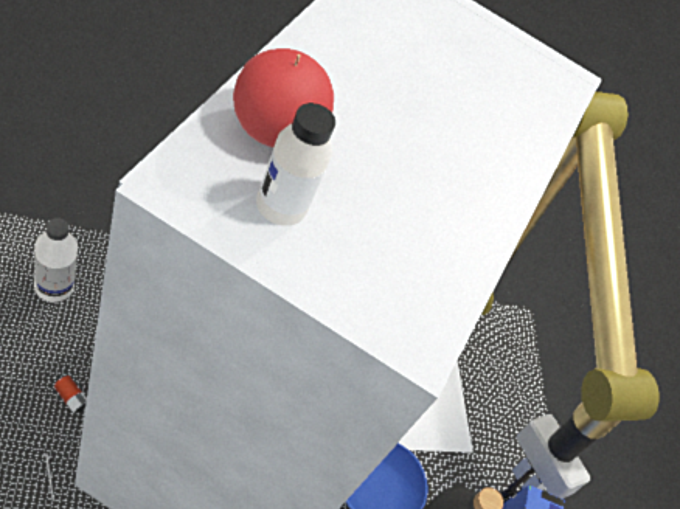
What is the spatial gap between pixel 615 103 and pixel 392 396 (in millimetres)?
573

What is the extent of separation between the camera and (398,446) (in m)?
1.281

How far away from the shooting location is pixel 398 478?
1.284m

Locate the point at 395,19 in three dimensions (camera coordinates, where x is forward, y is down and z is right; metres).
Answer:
(0.863, -0.244, 0.057)

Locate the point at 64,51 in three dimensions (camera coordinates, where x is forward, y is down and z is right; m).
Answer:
(2.690, -0.647, -0.879)

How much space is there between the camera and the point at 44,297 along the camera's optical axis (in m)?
1.281

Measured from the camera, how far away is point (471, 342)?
1478 millimetres

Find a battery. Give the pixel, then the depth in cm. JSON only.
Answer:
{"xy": [70, 394], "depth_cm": 119.0}

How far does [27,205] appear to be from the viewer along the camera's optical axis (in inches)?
91.81

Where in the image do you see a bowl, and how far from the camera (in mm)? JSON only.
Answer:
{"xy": [392, 491], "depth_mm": 1272}

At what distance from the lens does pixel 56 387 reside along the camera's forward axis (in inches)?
47.13

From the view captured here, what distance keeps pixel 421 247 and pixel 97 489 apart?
2.139ft

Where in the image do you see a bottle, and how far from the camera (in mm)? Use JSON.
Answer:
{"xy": [55, 261], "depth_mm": 1203}

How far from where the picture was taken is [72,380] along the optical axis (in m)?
1.205

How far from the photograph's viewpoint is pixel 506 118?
2.711 feet

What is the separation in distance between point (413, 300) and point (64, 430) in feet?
2.345

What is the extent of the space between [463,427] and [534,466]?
275mm
